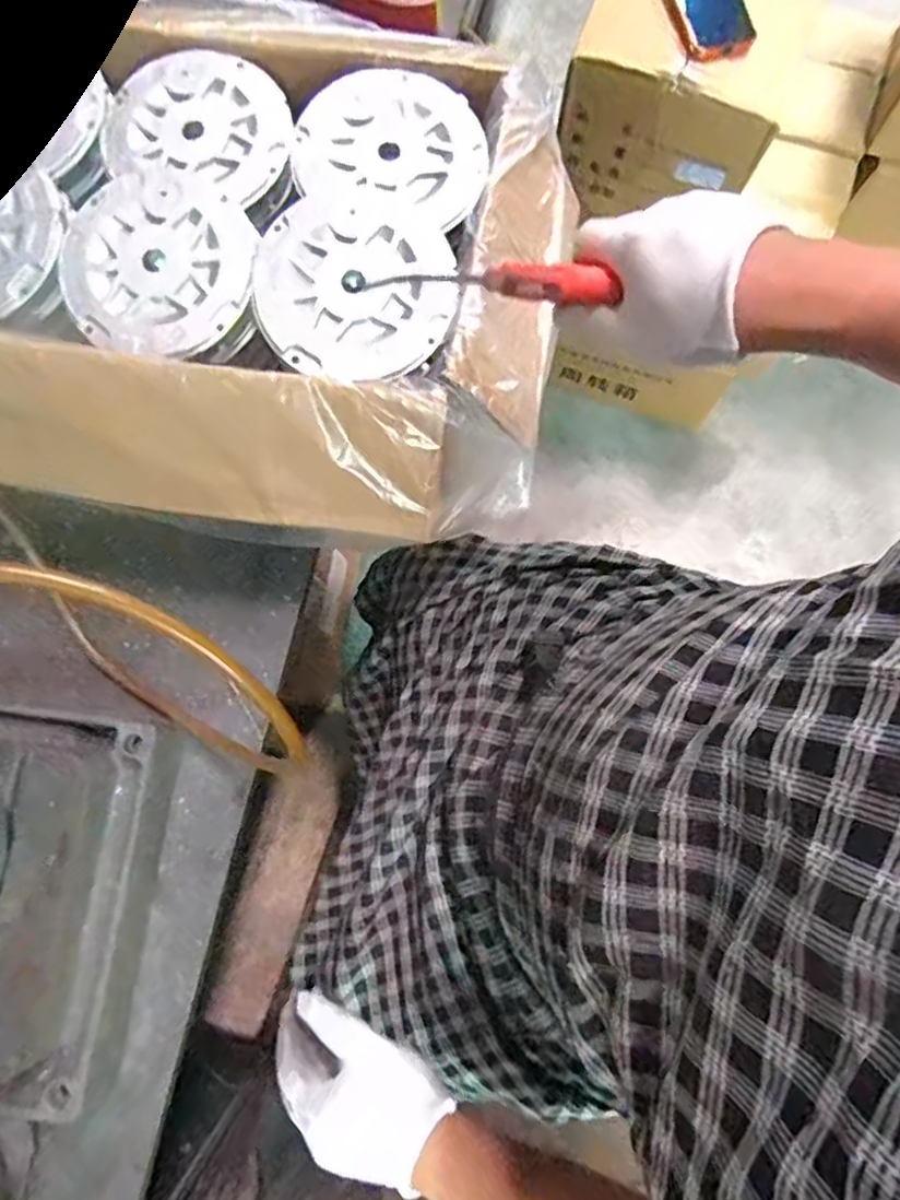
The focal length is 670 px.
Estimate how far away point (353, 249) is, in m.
0.451
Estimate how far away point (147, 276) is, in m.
0.460
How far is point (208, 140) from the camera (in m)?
0.488
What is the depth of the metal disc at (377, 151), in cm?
47.9
